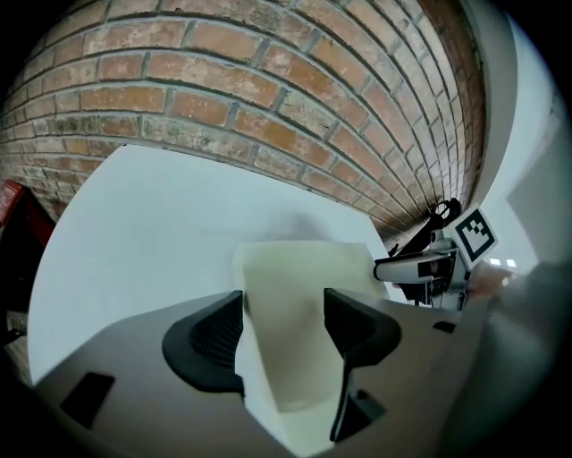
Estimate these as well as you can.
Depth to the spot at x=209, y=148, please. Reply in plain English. About 23.1 cm.
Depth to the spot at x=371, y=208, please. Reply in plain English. About 49.3 cm.
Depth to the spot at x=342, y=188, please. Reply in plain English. About 38.1 cm.
